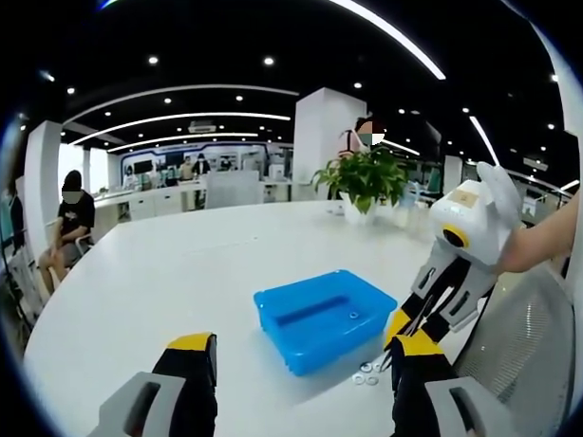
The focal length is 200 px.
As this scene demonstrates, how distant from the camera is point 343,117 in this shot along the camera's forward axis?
9.543 ft

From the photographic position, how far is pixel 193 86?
266.5 cm

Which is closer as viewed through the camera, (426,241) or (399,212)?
(426,241)

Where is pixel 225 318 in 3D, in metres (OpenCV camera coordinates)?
(-0.106, 0.154, 0.273)

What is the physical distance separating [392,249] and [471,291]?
46.6 cm

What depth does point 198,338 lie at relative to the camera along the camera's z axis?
86mm

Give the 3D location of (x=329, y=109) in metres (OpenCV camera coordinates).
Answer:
(0.572, -1.753, 2.813)

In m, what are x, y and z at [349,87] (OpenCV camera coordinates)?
(0.920, -2.243, 2.755)

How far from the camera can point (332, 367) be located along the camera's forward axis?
0.188 m

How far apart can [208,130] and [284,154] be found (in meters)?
2.094

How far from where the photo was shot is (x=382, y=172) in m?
0.690

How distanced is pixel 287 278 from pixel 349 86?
3.457 metres

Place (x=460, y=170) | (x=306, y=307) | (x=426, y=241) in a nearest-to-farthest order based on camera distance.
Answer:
(x=306, y=307)
(x=426, y=241)
(x=460, y=170)

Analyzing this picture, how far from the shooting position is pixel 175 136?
4267 millimetres

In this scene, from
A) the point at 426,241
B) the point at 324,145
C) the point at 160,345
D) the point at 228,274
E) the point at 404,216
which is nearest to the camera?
the point at 160,345

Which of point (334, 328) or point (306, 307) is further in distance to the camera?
point (306, 307)

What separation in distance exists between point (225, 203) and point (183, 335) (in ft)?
5.121

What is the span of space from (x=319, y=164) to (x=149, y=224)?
2.574m

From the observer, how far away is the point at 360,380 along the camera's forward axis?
0.164 metres

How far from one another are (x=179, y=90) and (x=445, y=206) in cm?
422.4

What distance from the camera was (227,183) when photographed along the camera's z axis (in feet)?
5.565

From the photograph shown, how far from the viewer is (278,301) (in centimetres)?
27.2

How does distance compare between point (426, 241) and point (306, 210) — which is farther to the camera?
point (306, 210)
